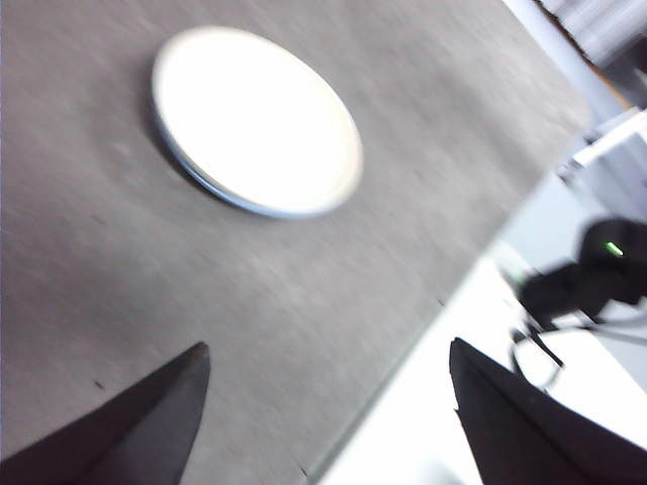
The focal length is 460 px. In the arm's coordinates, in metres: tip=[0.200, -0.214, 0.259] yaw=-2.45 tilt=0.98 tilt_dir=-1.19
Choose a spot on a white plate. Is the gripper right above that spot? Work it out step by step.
White plate: at (257, 120)
Going straight down, the gripper lands at: (182, 459)
Gap right in the image ≈ 0.018 m
Gap up in the image ≈ 0.306 m
Image right, in the arm's axes = (cos(yaw), sin(yaw)) = (cos(-2.45), sin(-2.45)) = (-0.770, -0.638)
Image up, in the arm's axes = (-sin(yaw), cos(yaw)) = (0.638, -0.770)
Move = gap right × image right + gap up × image up = 0.018 × (-0.770, -0.638) + 0.306 × (0.638, -0.770) = (0.181, -0.247) m
New position = tip + move = (0.200, -0.214) + (0.181, -0.247) = (0.381, -0.461) m
Distance to move = √(0.181² + (-0.247)²) = 0.306 m
Lined up (within 0.02 m)? 0.306 ≥ 0.02, so no
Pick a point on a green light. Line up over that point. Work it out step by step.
Green light: at (614, 249)
Going straight down, the gripper lands at: (182, 459)
Gap right in the image ≈ 0.333 m
Gap up in the image ≈ 0.177 m
Image right, in the arm's axes = (cos(yaw), sin(yaw)) = (cos(-2.45), sin(-2.45)) = (-0.770, -0.638)
Image up, in the arm's axes = (-sin(yaw), cos(yaw)) = (0.638, -0.770)
Move = gap right × image right + gap up × image up = 0.333 × (-0.770, -0.638) + 0.177 × (0.638, -0.770) = (-0.143, -0.349) m
New position = tip + move = (0.200, -0.214) + (-0.143, -0.349) = (0.057, -0.563) m
Distance to move = √((-0.143)² + (-0.349)²) = 0.377 m
Already lined up (within 0.02 m)? 0.377 ≥ 0.02, so no
